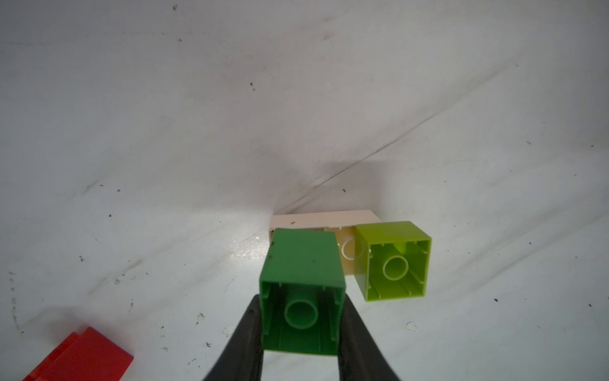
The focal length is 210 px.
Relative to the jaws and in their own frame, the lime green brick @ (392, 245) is 5 cm right, 1 cm up and 2 cm forward.
